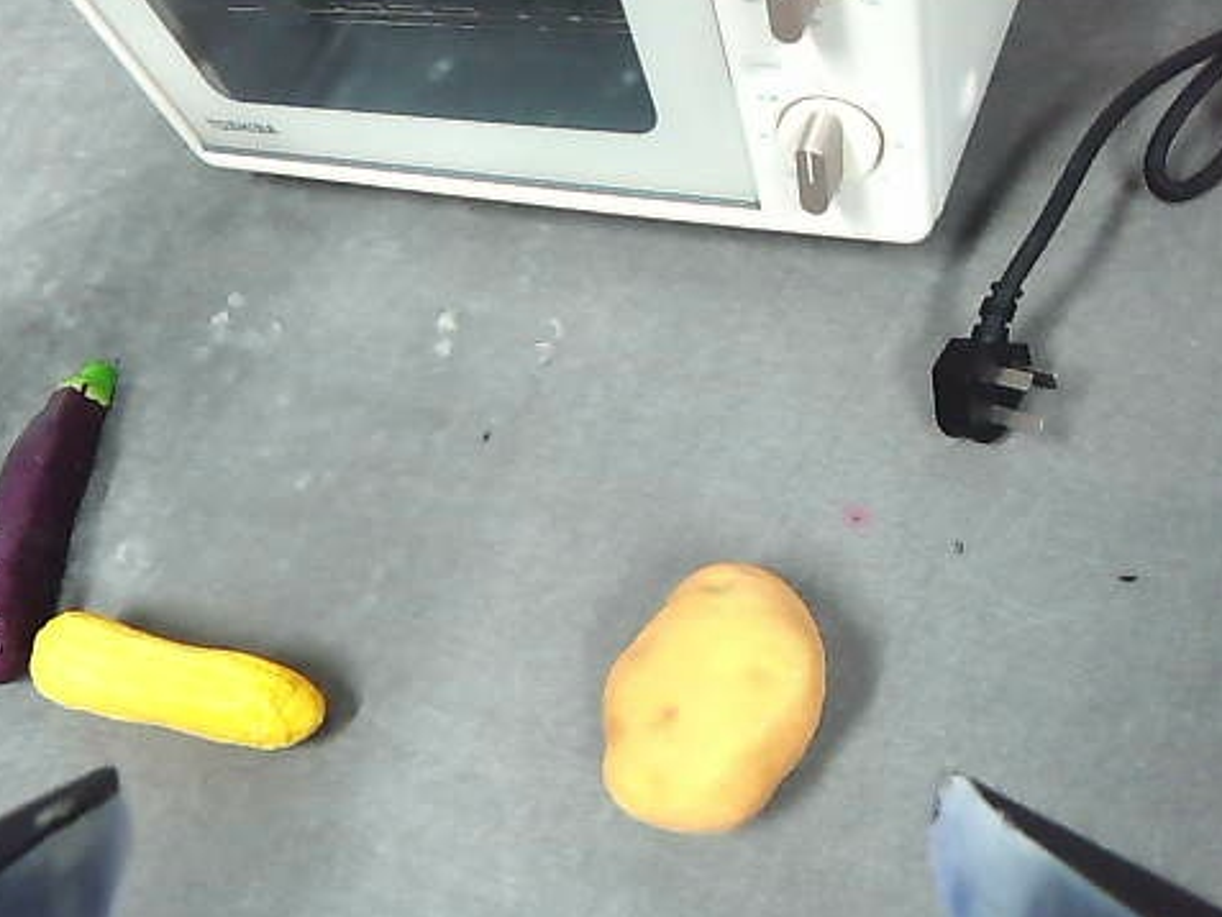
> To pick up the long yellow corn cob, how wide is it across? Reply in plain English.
Measured across, the long yellow corn cob comes to 0.034 meters.
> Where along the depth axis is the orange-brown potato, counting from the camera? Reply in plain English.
The distance between the lens and the orange-brown potato is 0.353 meters.
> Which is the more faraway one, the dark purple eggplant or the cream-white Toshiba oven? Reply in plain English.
Between the dark purple eggplant and the cream-white Toshiba oven, the one lying at greater depth is the dark purple eggplant.
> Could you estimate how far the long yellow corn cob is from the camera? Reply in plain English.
From where the picture was taken, the long yellow corn cob is about 0.444 meters away.
